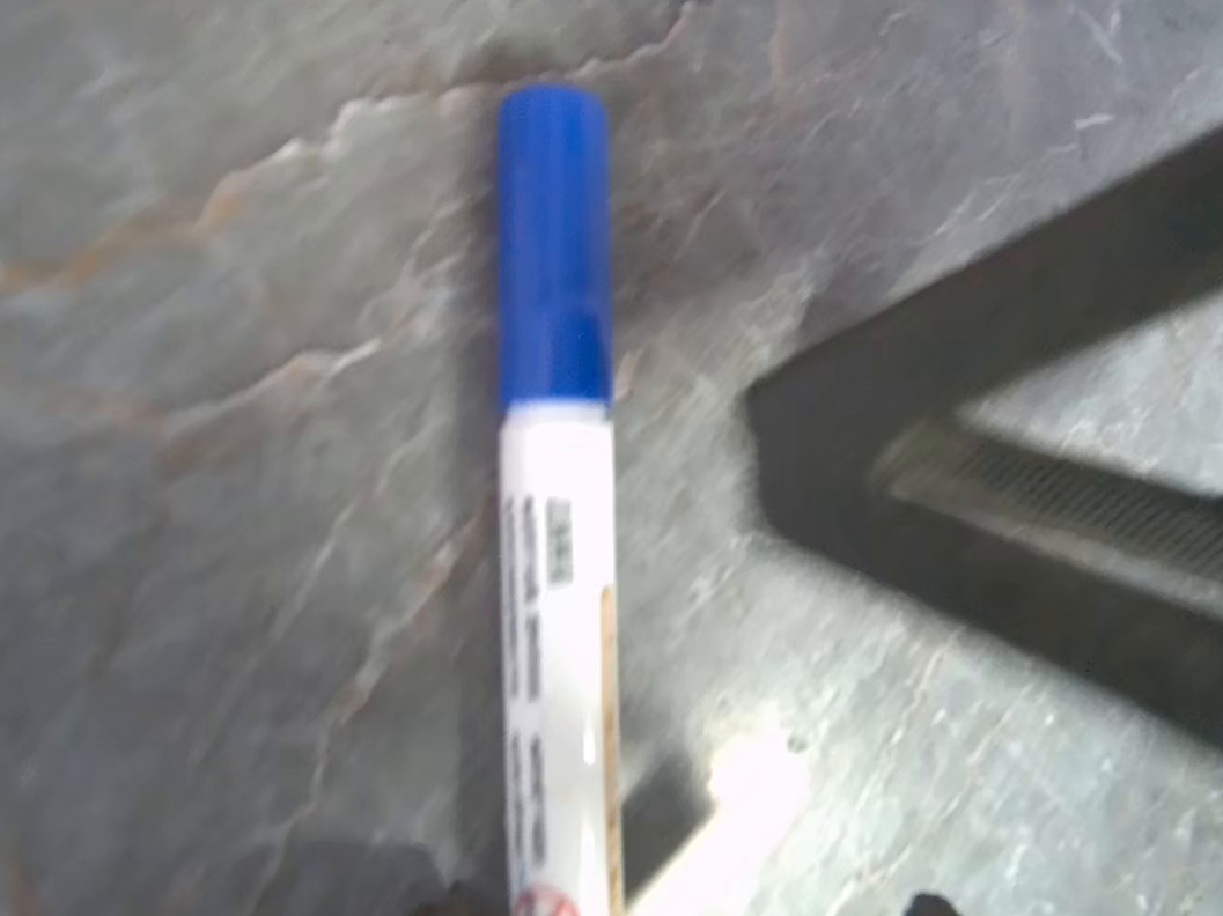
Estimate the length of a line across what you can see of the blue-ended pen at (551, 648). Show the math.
Physical span ≈ 1.3 cm
Edge pixels: (503, 650), (614, 647)
Span in the image = √((614 - 503)² + (650 - 647)²) = 111 px
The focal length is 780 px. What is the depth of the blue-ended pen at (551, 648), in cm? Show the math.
Distance from the camera = focal length × physical span / span in the image = 780 × 1.3 / 111 = 9.1 cm
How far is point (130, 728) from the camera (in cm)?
8.3
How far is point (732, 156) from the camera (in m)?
0.113
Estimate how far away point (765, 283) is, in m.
0.116
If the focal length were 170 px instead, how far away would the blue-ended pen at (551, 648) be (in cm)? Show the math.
Distance from the camera = focal length × physical span / span in the image = 170 × 1.3 / 111 = 2.0 cm
